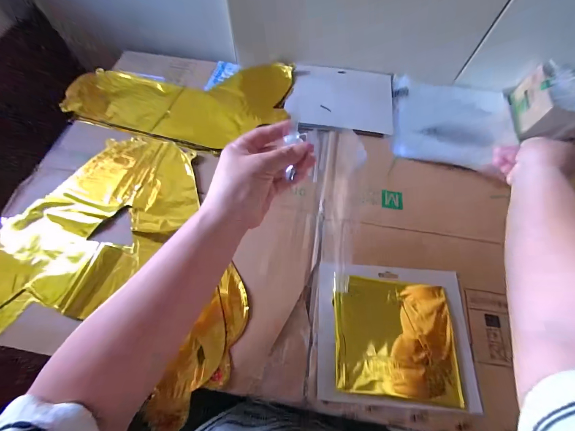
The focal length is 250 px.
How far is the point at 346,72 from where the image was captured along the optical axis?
517mm

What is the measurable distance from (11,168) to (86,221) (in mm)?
142

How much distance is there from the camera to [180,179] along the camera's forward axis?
1.337 feet

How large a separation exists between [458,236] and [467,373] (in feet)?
0.577

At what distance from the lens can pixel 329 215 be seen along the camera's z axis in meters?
0.390

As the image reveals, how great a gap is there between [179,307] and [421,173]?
406 mm

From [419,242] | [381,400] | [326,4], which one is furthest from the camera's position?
[326,4]

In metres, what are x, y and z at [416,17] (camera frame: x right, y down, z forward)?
(0.296, -0.456, 0.578)

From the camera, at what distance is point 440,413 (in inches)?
11.29

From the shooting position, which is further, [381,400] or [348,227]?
[348,227]

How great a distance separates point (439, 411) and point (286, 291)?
0.221 metres

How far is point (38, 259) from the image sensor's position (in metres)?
0.367

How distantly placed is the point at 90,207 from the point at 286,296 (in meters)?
0.318

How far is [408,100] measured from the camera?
0.494 m

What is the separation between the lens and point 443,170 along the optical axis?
421 mm

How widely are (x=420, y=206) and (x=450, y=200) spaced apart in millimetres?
50

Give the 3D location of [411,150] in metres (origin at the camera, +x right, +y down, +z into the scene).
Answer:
(0.219, -0.114, 0.443)

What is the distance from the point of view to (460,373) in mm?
306

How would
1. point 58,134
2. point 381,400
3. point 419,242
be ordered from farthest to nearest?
point 58,134, point 419,242, point 381,400

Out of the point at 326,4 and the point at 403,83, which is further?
the point at 326,4

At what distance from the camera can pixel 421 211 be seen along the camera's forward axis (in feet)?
1.305

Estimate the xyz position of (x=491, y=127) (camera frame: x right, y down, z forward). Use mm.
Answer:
(380, -165, 469)
